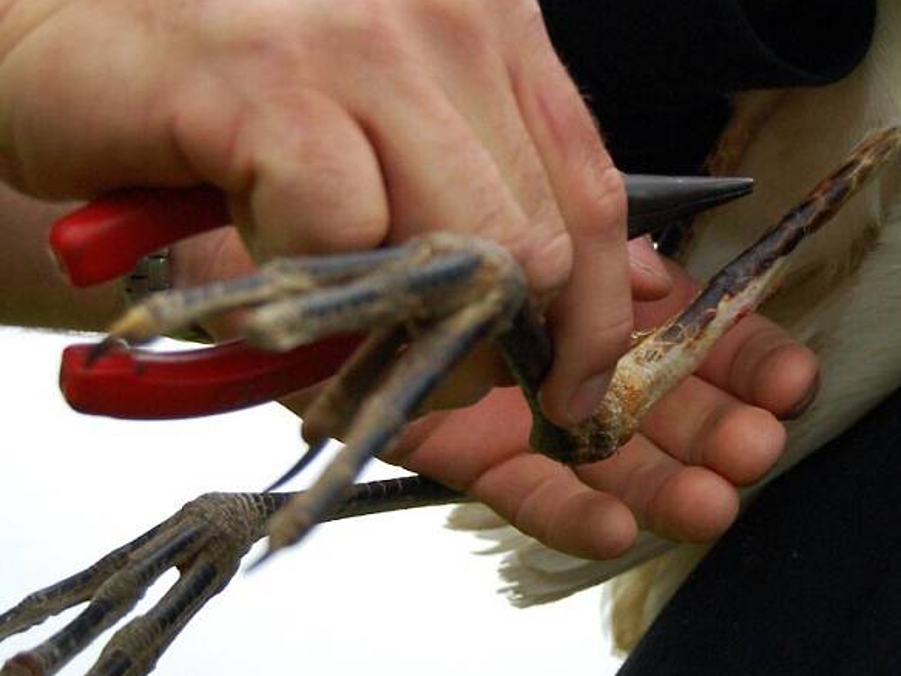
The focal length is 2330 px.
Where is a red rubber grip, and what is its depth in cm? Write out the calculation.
Location: (193, 377)
Edges: (60, 389), (354, 349)
Size in the image = √((354 − 60)² + (389 − 349)²) = 297 px
Physical size ≈ 6.8 cm
Depth = focal length × physical size / size in the image = 2330 × 6.8 / 297 = 53.3 cm
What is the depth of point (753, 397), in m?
0.798
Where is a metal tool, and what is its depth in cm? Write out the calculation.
Location: (241, 366)
Edges: (68, 348), (753, 187)
Size in the image = √((753 − 68)² + (348 − 187)²) = 704 px
Physical size ≈ 16.0 cm
Depth = focal length × physical size / size in the image = 2330 × 16.0 / 704 = 53.0 cm
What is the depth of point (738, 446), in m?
0.756
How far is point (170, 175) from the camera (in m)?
0.515
